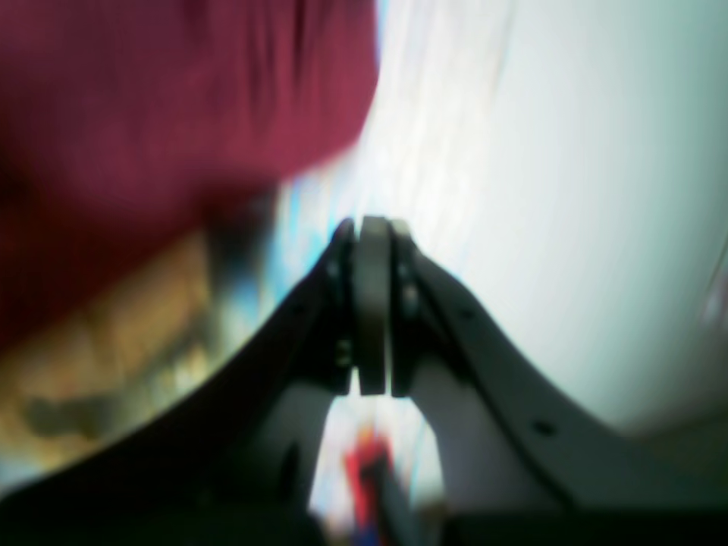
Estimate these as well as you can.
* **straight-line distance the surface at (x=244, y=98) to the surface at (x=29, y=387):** 11.9 centimetres
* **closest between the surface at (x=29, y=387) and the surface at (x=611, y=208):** the surface at (x=29, y=387)
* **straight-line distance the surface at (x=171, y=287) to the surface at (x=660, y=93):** 38.2 centimetres
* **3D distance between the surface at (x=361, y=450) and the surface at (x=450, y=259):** 11.2 centimetres
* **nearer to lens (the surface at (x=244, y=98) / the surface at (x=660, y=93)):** the surface at (x=244, y=98)
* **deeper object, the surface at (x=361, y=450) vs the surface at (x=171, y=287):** the surface at (x=361, y=450)
